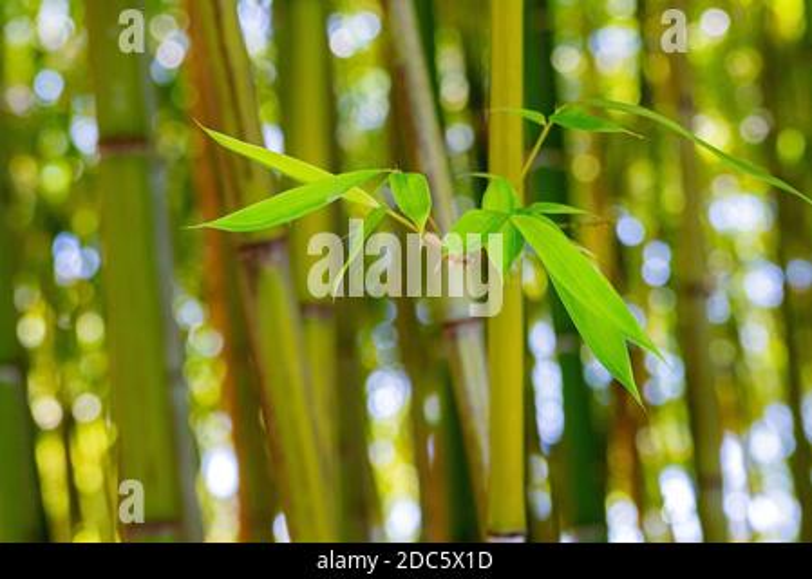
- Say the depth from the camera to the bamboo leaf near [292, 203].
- 95.1 centimeters
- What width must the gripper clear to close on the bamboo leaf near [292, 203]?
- 1.4 centimeters
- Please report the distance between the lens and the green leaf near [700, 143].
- 97.1 centimeters
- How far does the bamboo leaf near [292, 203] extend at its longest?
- 9.8 centimeters
